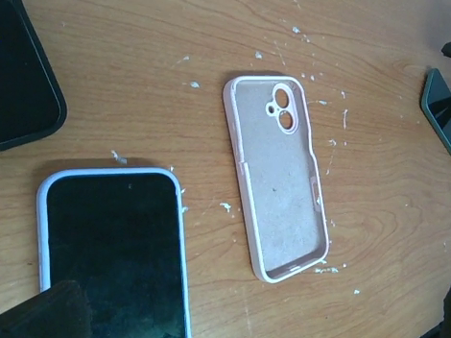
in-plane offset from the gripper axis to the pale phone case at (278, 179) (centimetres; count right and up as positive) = (1.1, -6.0)
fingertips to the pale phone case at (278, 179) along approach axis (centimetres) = 18.9
